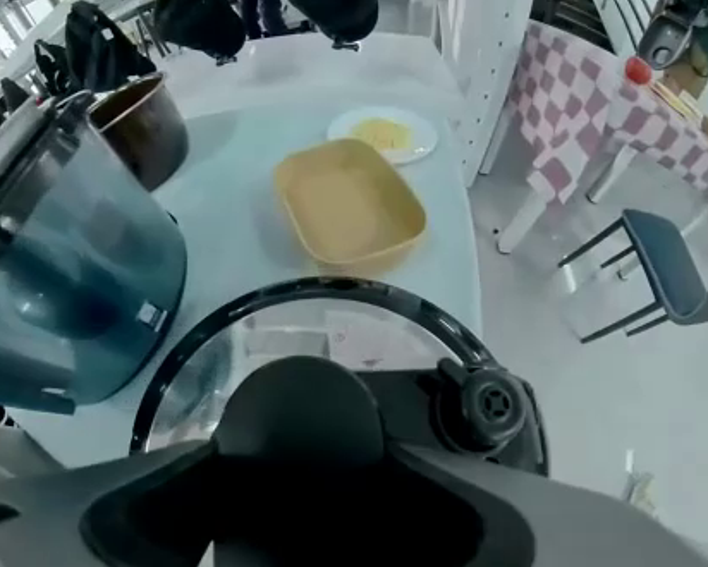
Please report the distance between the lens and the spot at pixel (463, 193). 310 millimetres
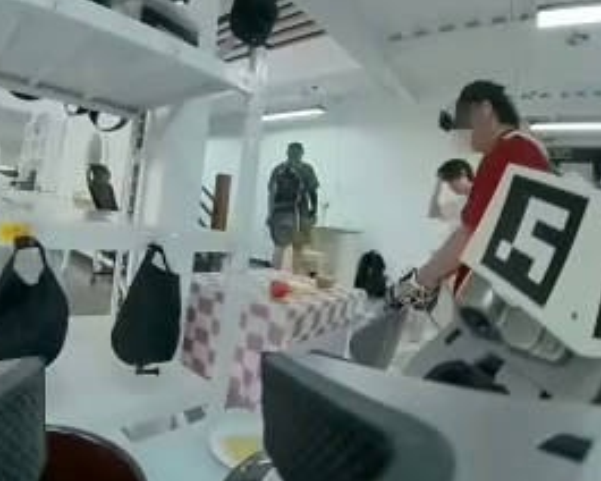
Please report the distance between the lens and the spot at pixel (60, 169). 3569 millimetres
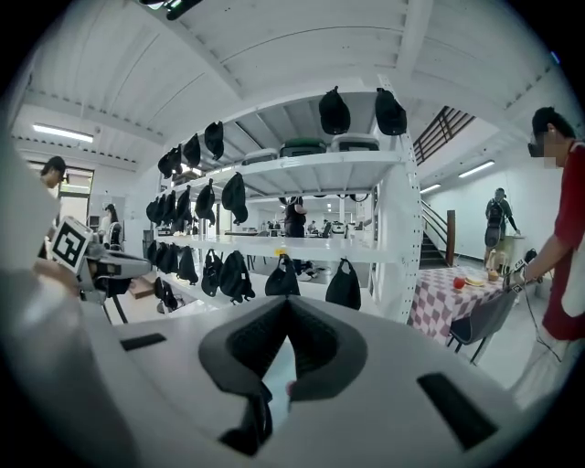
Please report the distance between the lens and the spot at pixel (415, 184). 447 millimetres
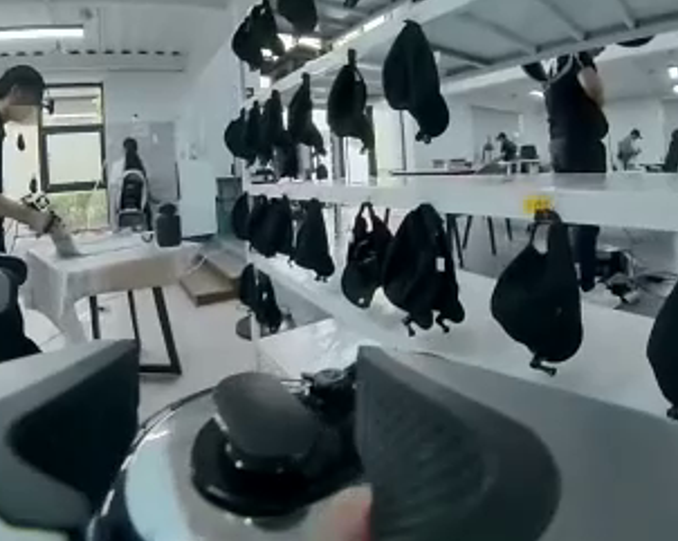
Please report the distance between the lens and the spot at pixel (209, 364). 1934 millimetres
